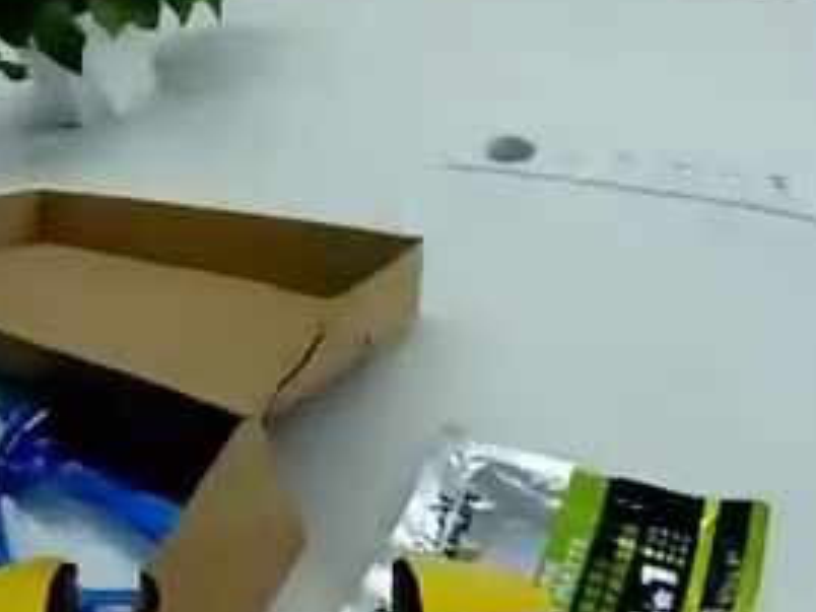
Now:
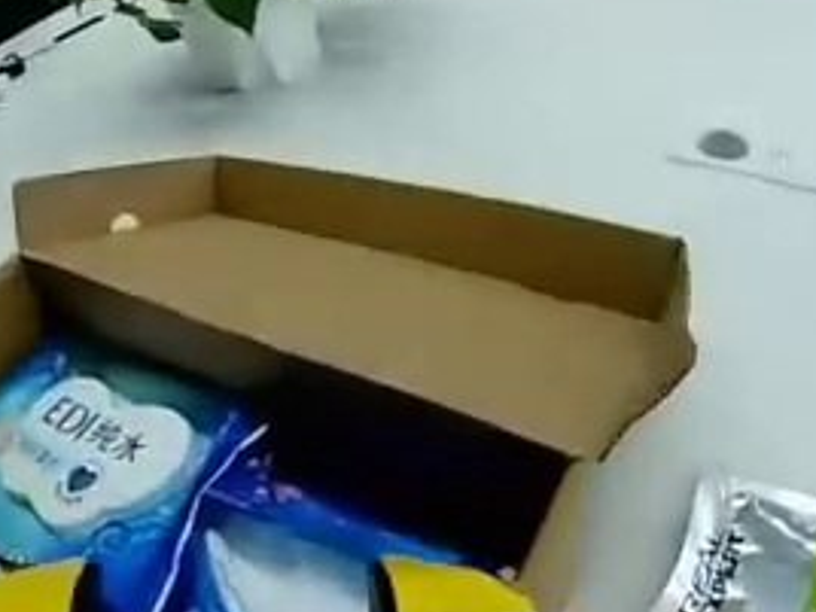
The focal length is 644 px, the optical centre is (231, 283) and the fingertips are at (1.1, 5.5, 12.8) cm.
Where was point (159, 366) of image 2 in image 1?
out of view
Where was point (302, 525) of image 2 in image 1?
[71, 486]
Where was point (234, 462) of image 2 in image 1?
[21, 440]
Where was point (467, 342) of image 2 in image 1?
[201, 335]
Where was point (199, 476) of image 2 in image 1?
out of view
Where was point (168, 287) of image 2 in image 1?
out of view
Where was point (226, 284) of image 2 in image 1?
[35, 302]
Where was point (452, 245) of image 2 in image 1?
[226, 256]
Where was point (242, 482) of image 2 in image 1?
[27, 456]
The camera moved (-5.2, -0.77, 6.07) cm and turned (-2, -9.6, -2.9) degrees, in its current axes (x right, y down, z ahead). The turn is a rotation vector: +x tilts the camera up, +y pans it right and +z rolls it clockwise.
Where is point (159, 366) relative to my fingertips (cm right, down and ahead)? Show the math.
In image 1: out of view, so can't triangulate
Depth ~ 29.3 cm
Right of the camera = (x - centre x) * depth / focal length = (159 - 231) * 29.3 / 644 = -3.3 cm
Down from the camera = (y - centre y) * depth / focal length = (366 - 283) * 29.3 / 644 = 3.8 cm
Offset = (right, down, depth) - fingertips = (-3.3, 3.8, 29.3) - (1.1, 5.5, 12.8) = (-4.4, -1.7, 16.5) cm
Between the fingers? no
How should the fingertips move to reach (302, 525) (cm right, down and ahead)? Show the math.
In image 1: (71, 486)
Lens distortion: too large to triangulate
Depth ~ 20.3 cm
Right of the camera ~ 2.4 cm
Down from the camera ~ 8.1 cm
Offset = (right, down, depth) - fingertips = (2.4, 8.1, 20.3) - (1.1, 5.5, 12.8) = (1.3, 2.6, 7.5) cm
Between the fingers? no
